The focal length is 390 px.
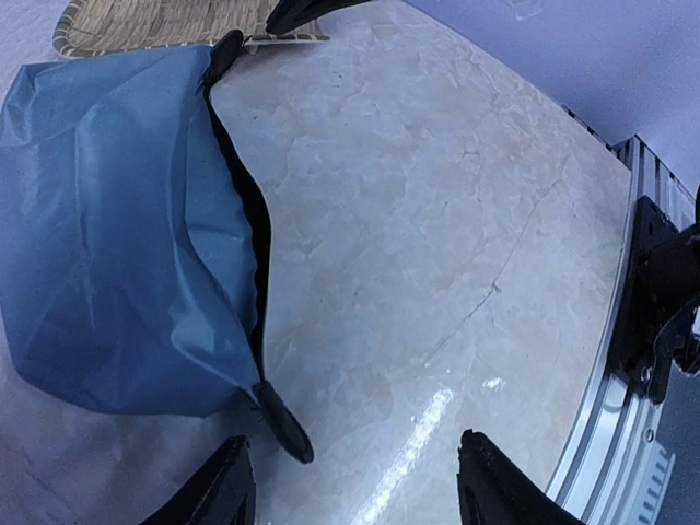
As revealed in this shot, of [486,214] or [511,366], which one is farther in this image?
[486,214]

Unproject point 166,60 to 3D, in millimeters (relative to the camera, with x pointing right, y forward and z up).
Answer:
(-91, 157, 100)

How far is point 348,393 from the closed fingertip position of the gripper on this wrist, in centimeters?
8.9

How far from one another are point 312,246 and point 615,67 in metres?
0.402

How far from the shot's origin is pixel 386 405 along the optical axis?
0.184m

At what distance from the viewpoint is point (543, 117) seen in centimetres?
31.7

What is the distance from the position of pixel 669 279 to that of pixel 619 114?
9.78 inches

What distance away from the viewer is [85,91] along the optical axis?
0.450 ft

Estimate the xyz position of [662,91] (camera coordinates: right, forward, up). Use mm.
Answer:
(354, 308, 196)

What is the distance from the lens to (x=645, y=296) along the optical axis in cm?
24.4

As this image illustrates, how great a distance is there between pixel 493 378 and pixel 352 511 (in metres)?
0.105

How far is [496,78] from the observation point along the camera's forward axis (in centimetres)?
32.2

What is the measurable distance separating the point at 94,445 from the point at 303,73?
10.65 inches

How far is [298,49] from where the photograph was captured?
0.272m

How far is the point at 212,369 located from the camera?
12.3 cm

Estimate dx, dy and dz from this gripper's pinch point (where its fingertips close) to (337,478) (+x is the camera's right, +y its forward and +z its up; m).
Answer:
(-0.008, 0.070, -0.051)

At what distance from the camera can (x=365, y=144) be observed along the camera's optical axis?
0.246m

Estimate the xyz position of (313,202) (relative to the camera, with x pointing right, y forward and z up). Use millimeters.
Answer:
(-22, 219, 35)

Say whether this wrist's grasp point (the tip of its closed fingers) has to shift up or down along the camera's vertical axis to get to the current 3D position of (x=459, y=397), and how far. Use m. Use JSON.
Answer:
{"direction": "down", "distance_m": 0.021}

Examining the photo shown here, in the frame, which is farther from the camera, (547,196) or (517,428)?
(547,196)

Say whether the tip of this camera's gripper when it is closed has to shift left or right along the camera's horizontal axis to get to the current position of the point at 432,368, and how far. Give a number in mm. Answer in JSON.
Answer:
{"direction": "right", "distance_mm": 42}

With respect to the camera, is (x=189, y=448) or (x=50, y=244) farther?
(x=189, y=448)

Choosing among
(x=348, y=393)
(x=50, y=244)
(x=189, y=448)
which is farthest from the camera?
(x=348, y=393)

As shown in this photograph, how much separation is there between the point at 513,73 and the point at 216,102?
287 mm

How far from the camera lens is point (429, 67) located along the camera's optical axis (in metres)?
0.301

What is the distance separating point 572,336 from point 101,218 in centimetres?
27.2

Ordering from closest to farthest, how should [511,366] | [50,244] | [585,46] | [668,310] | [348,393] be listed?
[50,244] → [348,393] → [511,366] → [668,310] → [585,46]
